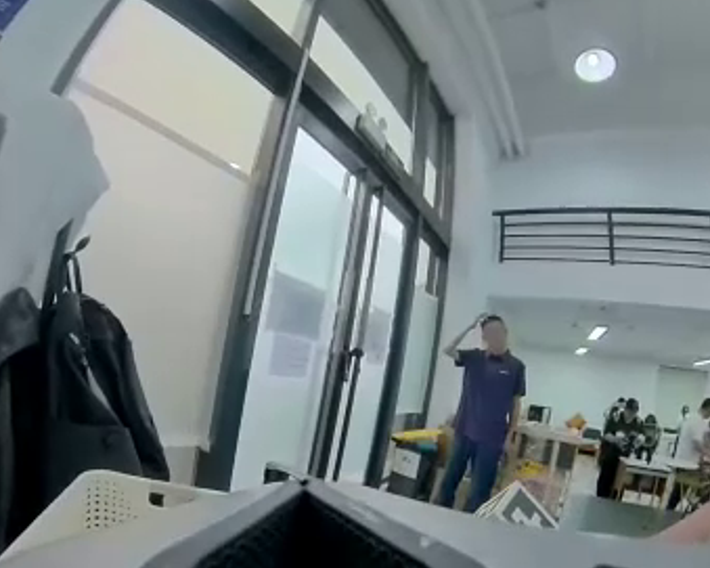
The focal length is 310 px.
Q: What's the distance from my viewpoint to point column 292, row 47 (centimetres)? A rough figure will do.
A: about 150cm
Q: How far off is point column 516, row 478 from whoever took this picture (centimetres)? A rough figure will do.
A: about 183cm
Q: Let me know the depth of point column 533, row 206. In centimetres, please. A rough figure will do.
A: about 438cm
